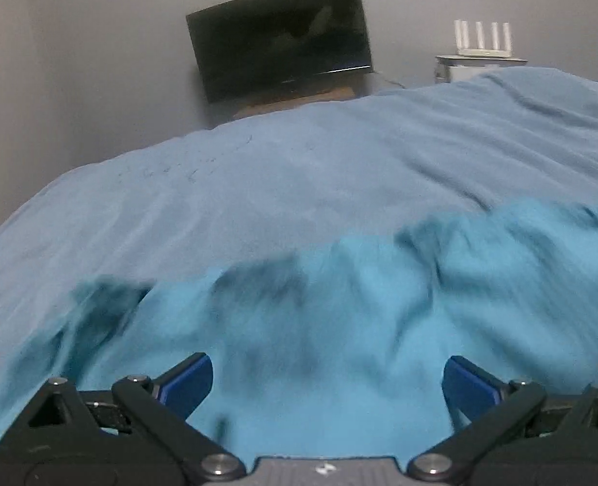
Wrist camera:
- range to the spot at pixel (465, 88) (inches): 30.2
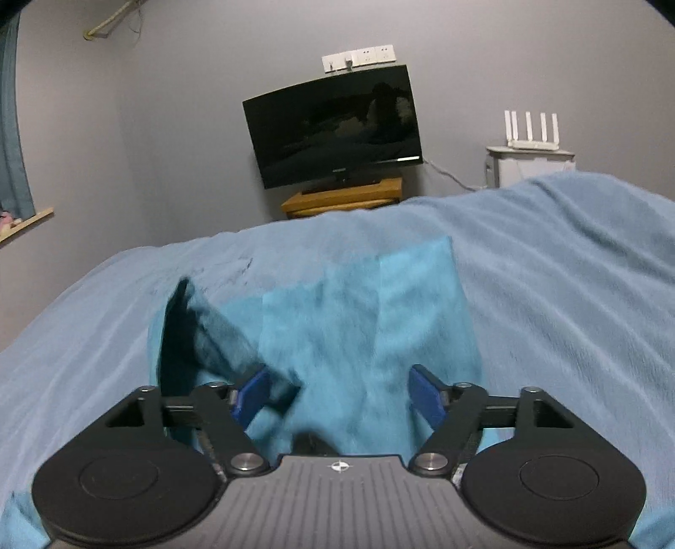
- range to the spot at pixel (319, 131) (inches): 52.7
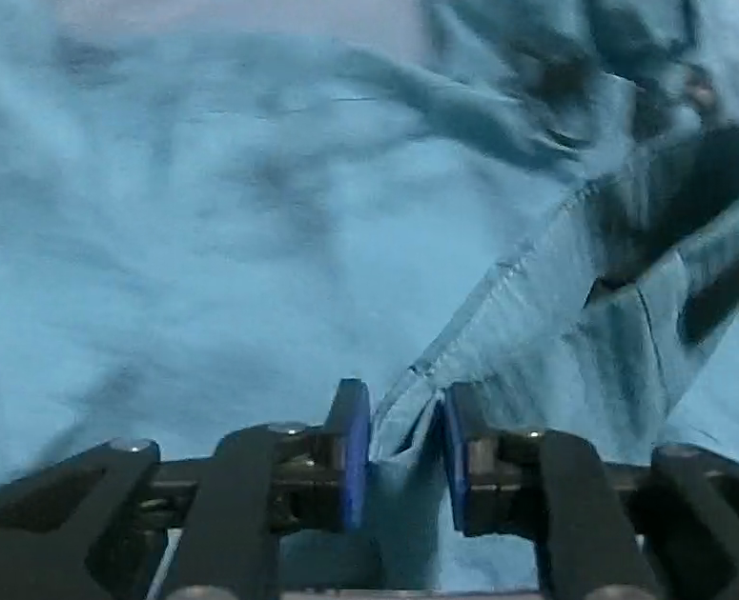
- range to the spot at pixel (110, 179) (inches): 11.0
